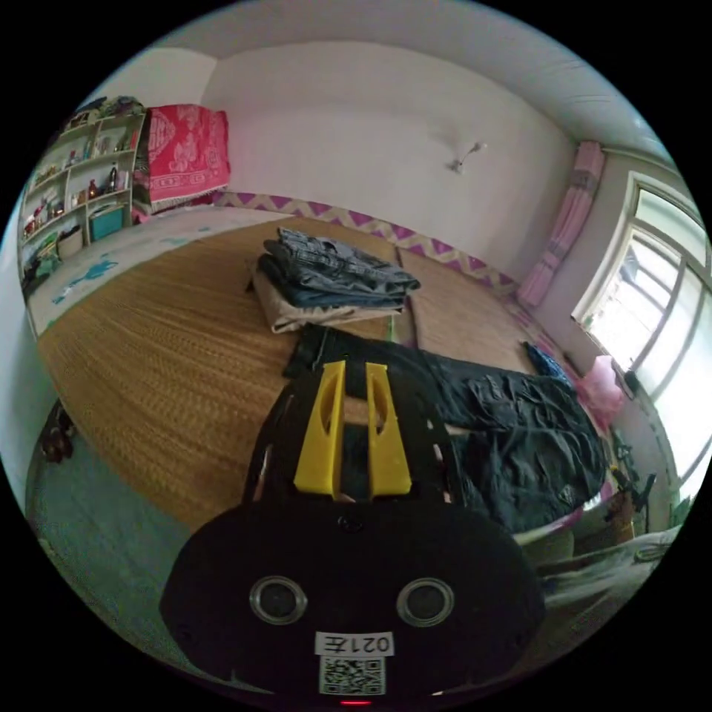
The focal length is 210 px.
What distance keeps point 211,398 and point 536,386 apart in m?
0.923

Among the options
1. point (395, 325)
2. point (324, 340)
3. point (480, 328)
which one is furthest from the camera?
point (480, 328)

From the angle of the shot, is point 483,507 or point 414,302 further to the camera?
point 414,302

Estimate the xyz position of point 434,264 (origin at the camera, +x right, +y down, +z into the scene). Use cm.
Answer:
(61.2, -81.0, 154.6)

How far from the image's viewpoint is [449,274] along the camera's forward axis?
4.751 feet

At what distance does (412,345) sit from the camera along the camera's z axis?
1.857ft

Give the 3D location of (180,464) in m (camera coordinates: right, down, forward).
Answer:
(-0.224, 0.125, 0.188)

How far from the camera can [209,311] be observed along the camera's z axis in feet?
1.296

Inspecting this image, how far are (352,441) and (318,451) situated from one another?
21.9cm

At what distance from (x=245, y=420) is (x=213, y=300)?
347mm

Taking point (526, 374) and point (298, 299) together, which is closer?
point (298, 299)

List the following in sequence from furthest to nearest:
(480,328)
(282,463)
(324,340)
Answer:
1. (480,328)
2. (324,340)
3. (282,463)

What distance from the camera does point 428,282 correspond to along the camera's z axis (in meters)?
1.063

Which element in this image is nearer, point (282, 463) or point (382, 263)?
point (282, 463)

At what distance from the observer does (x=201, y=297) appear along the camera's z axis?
423 mm

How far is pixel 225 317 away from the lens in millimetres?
399

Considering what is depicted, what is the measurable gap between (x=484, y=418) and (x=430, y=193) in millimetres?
1802

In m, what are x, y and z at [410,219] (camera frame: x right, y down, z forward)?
(0.430, -1.218, 1.516)

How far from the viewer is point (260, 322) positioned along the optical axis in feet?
1.372

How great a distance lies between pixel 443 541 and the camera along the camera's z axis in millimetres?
41

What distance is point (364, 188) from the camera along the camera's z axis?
53.87 inches

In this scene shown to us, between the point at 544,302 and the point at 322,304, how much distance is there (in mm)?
2129

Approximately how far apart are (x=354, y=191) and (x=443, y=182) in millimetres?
742
